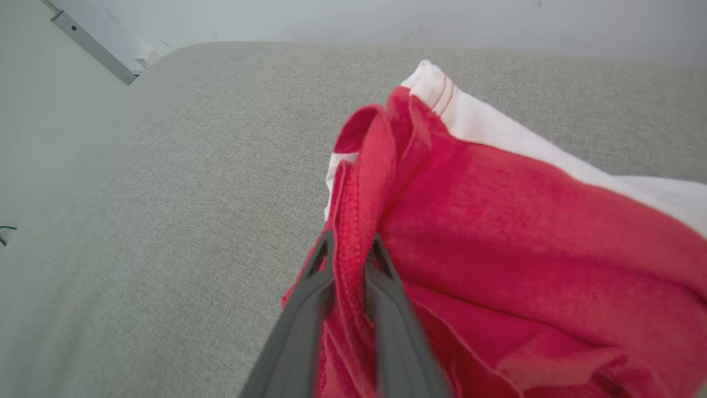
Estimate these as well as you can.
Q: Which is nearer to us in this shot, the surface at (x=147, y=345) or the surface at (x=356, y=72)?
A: surface at (x=147, y=345)
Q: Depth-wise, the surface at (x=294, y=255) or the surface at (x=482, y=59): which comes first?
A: surface at (x=294, y=255)
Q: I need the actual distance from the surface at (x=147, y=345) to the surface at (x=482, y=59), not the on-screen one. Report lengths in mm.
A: 329
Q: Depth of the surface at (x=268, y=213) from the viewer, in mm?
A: 192
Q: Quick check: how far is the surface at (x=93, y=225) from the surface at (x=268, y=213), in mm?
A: 213
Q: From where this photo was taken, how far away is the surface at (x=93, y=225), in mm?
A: 266
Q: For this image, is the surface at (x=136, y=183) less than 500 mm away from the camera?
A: yes
